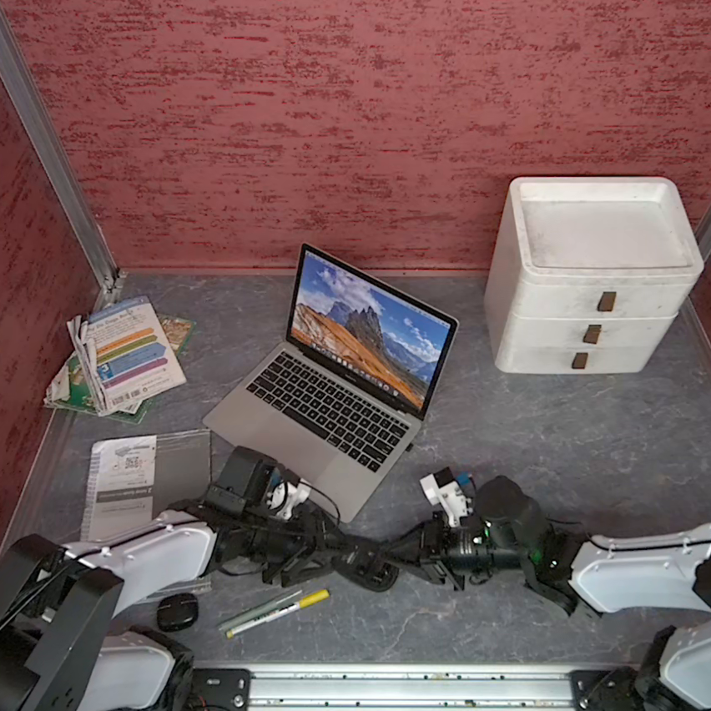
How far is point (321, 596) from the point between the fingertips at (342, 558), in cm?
5.6
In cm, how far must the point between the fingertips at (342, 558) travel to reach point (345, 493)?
10.9
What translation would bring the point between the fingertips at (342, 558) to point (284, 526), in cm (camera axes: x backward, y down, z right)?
6.2, -6.4, -7.1
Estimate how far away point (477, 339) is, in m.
1.124
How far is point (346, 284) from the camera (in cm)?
98.6
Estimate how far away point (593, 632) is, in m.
0.811
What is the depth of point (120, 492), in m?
0.920
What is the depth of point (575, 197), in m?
1.009
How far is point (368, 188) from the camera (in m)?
1.109
